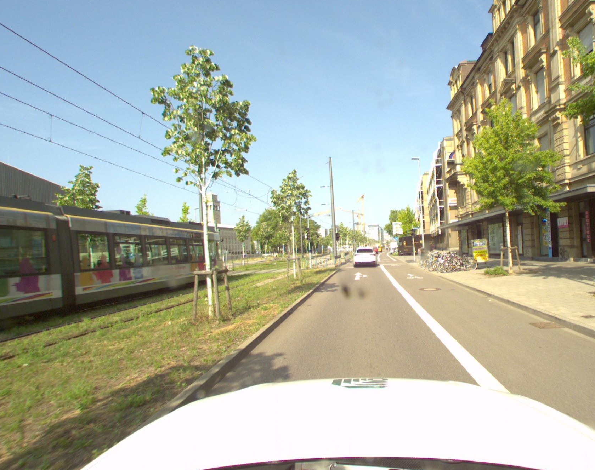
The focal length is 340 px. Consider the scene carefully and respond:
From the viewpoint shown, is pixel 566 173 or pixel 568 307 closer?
pixel 568 307

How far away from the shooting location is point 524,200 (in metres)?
13.0

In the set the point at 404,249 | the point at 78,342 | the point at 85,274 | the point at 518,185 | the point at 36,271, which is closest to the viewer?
the point at 78,342

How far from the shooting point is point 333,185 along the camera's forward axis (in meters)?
31.2

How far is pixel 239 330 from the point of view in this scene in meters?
6.42

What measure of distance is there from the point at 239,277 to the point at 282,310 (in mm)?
15751

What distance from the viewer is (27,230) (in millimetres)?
10396

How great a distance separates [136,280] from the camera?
14.4m

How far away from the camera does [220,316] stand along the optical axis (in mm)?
7534

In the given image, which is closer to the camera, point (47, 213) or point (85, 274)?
point (47, 213)

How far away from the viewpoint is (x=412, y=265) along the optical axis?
83.3 feet

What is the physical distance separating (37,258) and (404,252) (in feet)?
156

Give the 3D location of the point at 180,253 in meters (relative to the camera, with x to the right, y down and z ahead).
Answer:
(-5.41, 0.92, 17.74)

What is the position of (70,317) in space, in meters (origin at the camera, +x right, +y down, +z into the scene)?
(-6.27, 2.36, 10.95)

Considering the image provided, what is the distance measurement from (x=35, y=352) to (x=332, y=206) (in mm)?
26356

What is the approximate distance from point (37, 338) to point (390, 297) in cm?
846

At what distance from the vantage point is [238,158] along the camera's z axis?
7921 millimetres

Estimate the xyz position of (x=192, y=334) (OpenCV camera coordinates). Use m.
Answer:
(-1.85, 1.81, 6.66)

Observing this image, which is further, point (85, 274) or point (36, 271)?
point (85, 274)

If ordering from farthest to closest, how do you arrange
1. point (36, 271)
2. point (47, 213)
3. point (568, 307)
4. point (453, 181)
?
point (453, 181), point (47, 213), point (36, 271), point (568, 307)

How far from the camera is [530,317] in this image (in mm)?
6313

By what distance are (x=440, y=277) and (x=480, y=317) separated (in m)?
9.32

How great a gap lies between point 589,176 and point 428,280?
31.9ft
